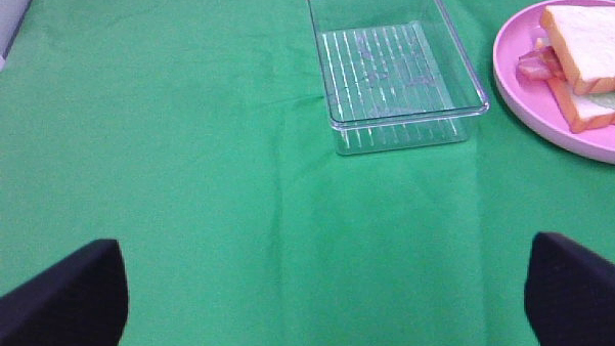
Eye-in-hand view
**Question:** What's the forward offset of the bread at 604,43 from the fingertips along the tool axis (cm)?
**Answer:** 34.9 centimetres

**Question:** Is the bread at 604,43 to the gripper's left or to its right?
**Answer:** right

